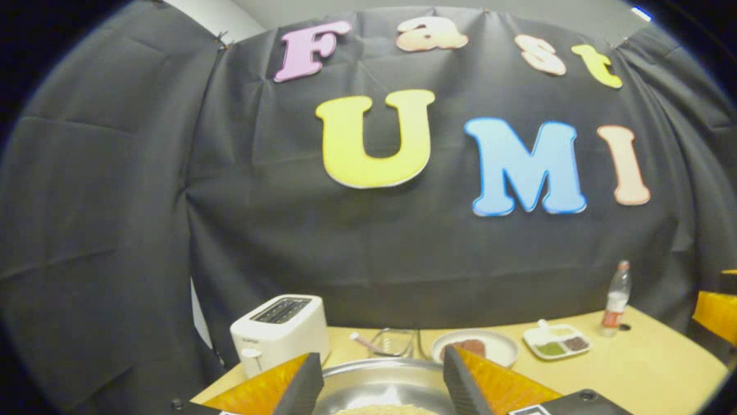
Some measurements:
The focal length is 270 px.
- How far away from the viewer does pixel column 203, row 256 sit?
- 0.769 metres.
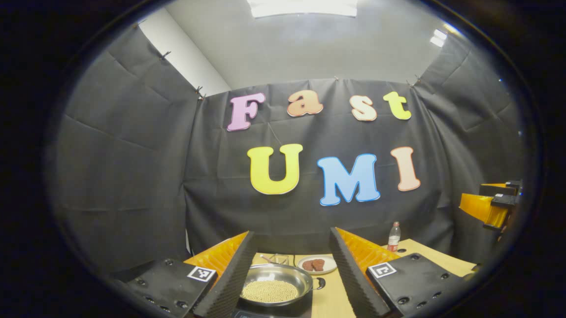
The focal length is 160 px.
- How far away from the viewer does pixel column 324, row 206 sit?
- 0.838 metres.
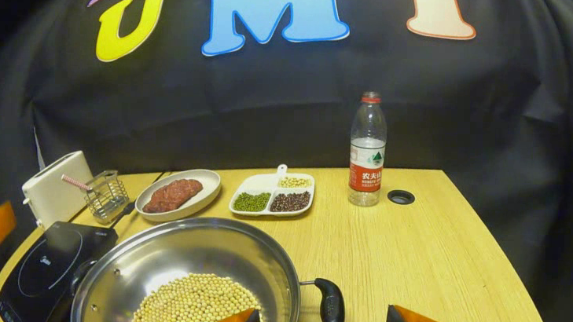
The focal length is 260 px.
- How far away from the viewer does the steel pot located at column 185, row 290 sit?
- 0.267 metres.
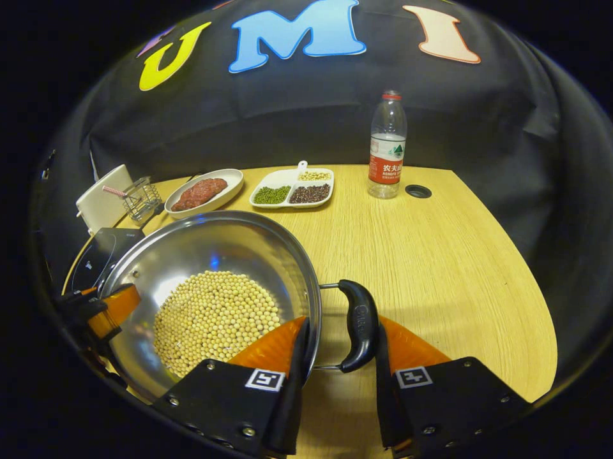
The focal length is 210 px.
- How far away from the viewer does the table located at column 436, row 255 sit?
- 0.228 metres.
